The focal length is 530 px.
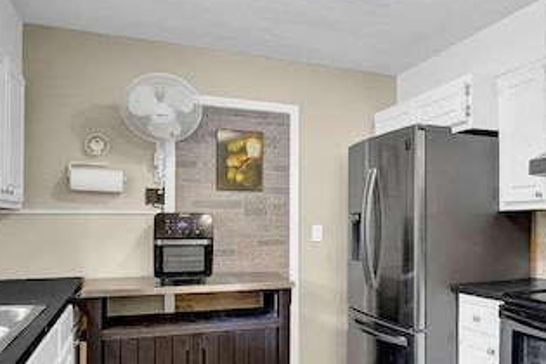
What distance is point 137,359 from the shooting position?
9.75ft

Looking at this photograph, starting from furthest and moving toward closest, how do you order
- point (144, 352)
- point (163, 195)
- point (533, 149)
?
point (163, 195) > point (144, 352) > point (533, 149)

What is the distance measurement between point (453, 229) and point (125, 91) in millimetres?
1984

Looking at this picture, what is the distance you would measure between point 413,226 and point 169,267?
1.50 m

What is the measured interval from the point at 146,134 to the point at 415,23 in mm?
1749

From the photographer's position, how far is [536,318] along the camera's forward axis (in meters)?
2.03

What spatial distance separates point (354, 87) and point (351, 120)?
260 mm

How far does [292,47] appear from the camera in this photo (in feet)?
12.0

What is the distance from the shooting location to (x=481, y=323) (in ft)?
8.08

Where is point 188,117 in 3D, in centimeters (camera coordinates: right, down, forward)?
(-47, -38, 333)

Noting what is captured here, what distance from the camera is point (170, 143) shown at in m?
3.61

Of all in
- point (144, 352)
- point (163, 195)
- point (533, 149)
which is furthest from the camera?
point (163, 195)

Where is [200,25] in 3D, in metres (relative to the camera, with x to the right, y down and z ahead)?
(-0.40, -0.93, 3.39)

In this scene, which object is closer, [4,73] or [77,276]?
[4,73]

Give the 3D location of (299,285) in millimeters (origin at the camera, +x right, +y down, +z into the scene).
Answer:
(199, 747, 3797)

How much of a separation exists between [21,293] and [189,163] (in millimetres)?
1316

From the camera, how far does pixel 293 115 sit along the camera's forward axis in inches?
153

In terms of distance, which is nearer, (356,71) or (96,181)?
(96,181)

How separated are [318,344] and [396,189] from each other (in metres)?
1.49

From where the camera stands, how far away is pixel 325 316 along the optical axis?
381 centimetres

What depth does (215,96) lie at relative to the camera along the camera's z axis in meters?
3.79

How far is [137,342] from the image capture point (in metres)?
2.98

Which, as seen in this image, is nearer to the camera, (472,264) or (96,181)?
(472,264)
